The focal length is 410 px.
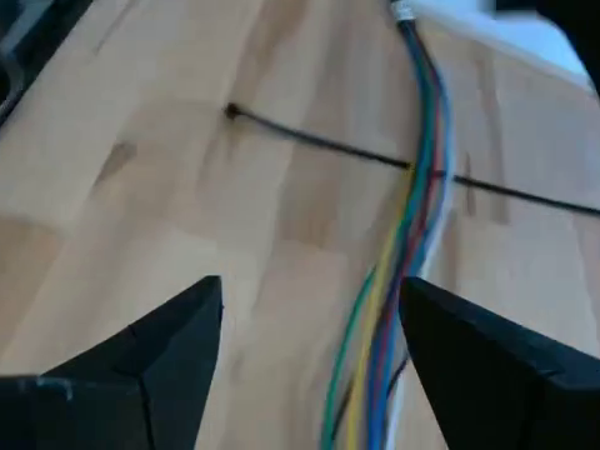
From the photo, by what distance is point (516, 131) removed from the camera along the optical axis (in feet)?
0.93

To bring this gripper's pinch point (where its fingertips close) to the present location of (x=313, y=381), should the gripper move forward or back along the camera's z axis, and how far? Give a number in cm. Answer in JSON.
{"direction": "forward", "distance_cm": 6.2}

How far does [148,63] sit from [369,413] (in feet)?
0.72

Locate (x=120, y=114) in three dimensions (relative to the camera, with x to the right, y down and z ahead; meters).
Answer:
(-0.096, -0.059, 0.212)

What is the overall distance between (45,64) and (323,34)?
0.580 feet

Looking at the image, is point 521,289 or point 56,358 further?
point 521,289

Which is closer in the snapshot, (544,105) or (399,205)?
(399,205)

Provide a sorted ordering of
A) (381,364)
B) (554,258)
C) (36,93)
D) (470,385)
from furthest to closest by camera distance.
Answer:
(554,258) → (36,93) → (381,364) → (470,385)

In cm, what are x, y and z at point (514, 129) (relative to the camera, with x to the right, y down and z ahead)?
(14.5, -6.5, 28.3)

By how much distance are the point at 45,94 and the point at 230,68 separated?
0.10m

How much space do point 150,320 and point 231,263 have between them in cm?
11.3

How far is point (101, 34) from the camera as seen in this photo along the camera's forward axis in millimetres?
236

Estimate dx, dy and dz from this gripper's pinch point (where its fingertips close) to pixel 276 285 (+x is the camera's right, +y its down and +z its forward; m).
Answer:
(-0.015, 0.009, 0.078)

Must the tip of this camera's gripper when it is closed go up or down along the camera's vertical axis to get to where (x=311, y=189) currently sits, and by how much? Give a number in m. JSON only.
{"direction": "up", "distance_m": 0.038}

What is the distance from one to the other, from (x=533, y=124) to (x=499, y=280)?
13.5 centimetres

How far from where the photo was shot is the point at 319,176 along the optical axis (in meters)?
0.22

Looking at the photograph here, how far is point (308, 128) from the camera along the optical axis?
23.9 centimetres

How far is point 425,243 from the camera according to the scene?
0.22 metres

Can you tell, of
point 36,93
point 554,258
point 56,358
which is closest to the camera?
point 56,358

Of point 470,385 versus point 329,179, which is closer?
point 470,385

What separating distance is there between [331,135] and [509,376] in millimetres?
192

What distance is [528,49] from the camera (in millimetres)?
336

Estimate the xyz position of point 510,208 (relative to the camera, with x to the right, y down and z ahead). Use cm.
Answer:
(12.4, -1.0, 24.7)

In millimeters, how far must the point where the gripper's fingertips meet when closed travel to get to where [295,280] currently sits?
82

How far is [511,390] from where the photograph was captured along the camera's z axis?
65mm

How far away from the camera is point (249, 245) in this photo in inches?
7.61

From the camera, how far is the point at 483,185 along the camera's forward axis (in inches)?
9.86
